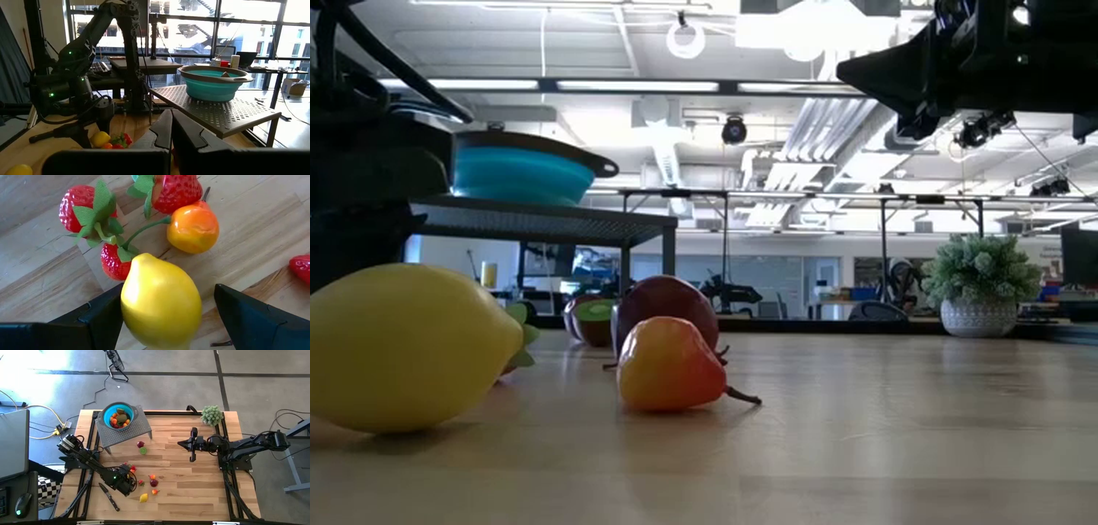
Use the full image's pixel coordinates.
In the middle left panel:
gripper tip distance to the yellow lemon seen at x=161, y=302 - 39 millimetres
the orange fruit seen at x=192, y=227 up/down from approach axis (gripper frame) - up by 45 millimetres
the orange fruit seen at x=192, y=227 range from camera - 83 millimetres
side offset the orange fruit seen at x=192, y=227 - right by 9 millimetres
